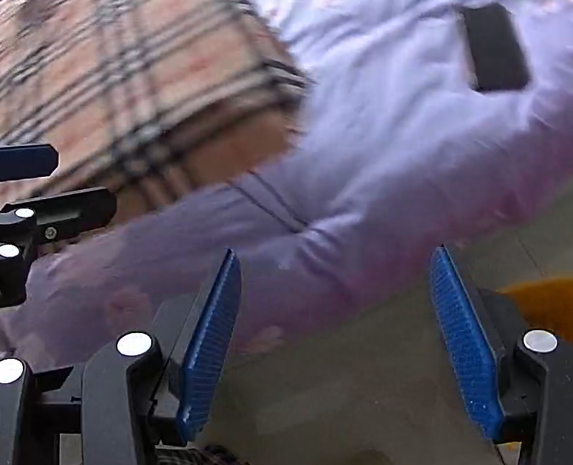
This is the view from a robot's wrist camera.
Prompt: Estimate, in the real 3D scene, the distance from the spot at 346,245 to the spot at 352,262. Give it in centimetres.
Response: Roughly 2.3 cm

Prompt: From where this photo was taken, how far away is the spot at 435,401 (centimetres)?
Response: Roughly 81.4 cm

Prompt: Between the spot at 549,351 and the spot at 358,368, which is further from where the shot was taken?
Response: The spot at 358,368

